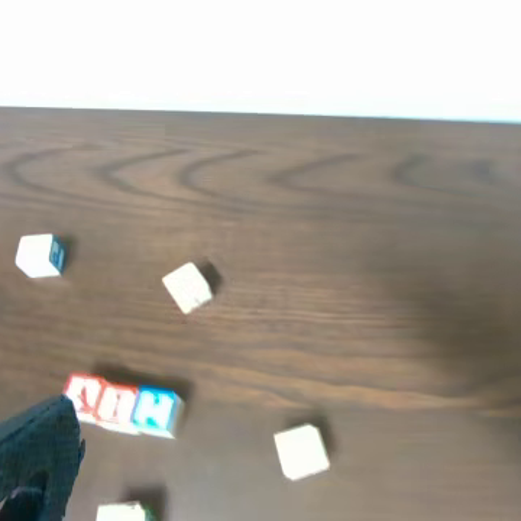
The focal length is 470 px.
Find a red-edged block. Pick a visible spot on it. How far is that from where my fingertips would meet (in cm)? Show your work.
Where the fingertips would meet: at (298, 431), depth ~ 9.5 cm
Red-edged block: at (119, 395), depth ~ 37.7 cm
Forward = object depth - fingertip depth = 37.7 - 9.5 = 28.2 cm
Right of the fingertips ~ -14.5 cm
Down from the fingertips ~ 7.6 cm
Distance = sqrt(forward**2 + right**2 + down**2) = sqrt(28.2**2 + (-14.5)**2 + 7.6**2) = 32.6 cm
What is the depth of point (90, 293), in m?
0.457
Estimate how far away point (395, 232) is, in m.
0.490
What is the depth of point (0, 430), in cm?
7.8
